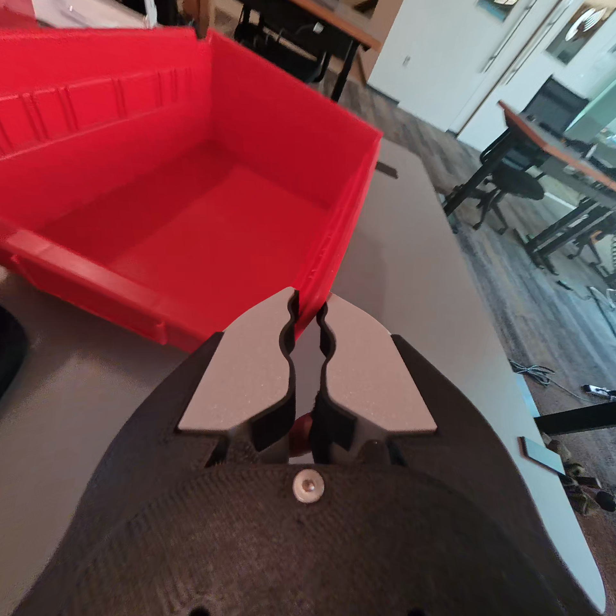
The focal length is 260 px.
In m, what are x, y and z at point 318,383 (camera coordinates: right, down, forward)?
(0.009, 0.060, 0.207)

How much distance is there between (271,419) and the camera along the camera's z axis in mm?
69

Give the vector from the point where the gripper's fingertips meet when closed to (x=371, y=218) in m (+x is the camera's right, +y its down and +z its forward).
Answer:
(0.095, -0.126, 0.239)

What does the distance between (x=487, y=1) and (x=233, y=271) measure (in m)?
5.064

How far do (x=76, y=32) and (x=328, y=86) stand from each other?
12.791 ft

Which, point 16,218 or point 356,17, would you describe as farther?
point 356,17

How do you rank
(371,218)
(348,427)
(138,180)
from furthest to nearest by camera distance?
(371,218) > (138,180) > (348,427)

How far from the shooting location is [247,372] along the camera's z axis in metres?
0.079

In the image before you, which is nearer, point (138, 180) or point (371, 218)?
point (138, 180)

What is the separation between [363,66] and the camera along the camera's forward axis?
394.1cm

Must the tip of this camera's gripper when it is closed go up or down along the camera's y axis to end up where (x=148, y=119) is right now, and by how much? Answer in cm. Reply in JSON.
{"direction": "up", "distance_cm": 16.3}

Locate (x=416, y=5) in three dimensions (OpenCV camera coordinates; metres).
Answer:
(1.312, -3.642, 3.113)

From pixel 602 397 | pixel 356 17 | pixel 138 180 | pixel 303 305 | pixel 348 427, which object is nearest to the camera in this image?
pixel 348 427

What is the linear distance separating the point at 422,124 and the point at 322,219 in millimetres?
4756

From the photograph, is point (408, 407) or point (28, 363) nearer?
point (408, 407)

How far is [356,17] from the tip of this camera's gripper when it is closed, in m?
2.065

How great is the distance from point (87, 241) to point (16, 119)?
7.5 centimetres

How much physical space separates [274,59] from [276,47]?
0.053m

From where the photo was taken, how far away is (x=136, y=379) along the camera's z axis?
0.535 feet

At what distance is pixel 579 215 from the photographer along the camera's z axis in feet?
7.301

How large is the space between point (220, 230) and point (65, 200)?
0.113 metres

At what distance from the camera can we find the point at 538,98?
203.0cm

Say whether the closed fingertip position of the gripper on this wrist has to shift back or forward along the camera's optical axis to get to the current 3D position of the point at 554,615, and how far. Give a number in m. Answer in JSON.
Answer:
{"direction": "back", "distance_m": 0.108}

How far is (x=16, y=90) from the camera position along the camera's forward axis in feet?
0.483

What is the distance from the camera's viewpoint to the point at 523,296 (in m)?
2.006

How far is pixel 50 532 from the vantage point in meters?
0.118

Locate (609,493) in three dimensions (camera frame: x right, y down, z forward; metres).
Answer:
(1.439, 0.884, 1.234)
